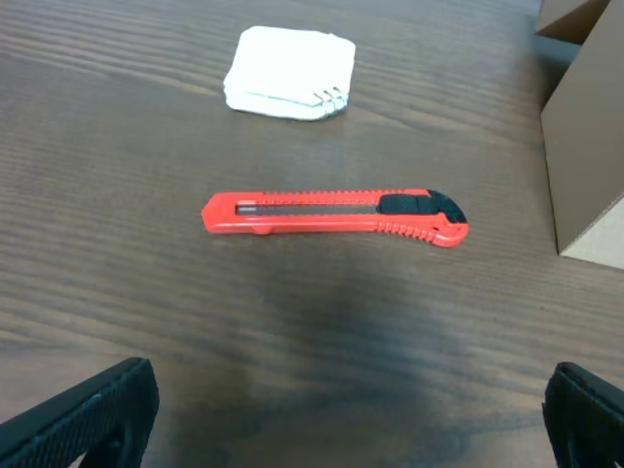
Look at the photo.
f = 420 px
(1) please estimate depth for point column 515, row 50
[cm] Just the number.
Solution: 36
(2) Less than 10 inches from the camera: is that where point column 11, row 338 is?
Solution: yes
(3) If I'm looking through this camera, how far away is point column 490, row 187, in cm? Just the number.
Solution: 27
